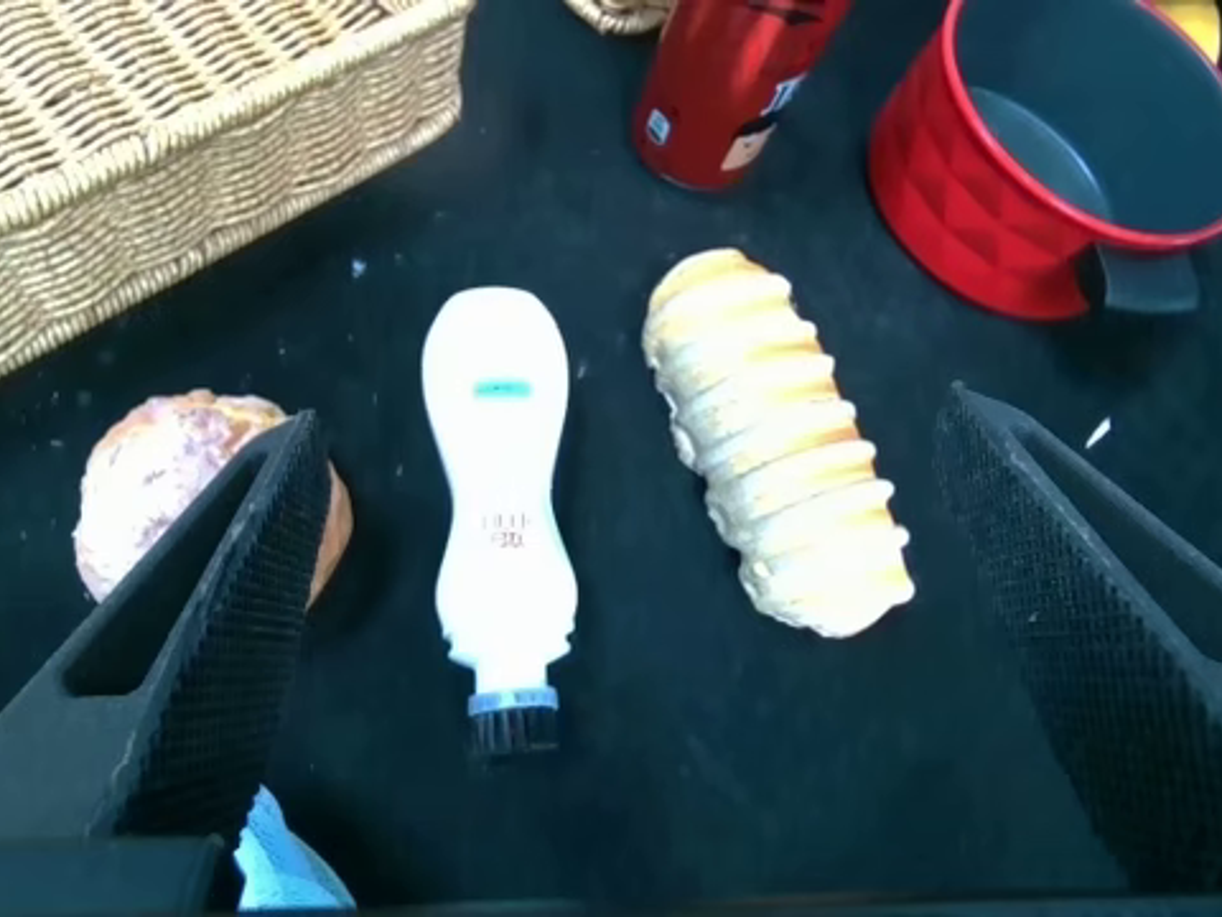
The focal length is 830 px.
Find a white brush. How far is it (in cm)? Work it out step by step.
Pixel: (497, 510)
Edges: (490, 289), (519, 751)
Size in the image = √((519 − 490)² + (751 − 289)²) = 463 px
Physical size ≈ 14.7 cm
Distance = focal length × physical size ÷ size in the image = 830 × 14.7 ÷ 463 = 26.4 cm
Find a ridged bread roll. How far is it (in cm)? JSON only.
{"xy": [780, 447], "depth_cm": 27.7}
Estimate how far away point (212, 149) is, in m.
0.252
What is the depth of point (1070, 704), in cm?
9.2
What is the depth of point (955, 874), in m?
0.270
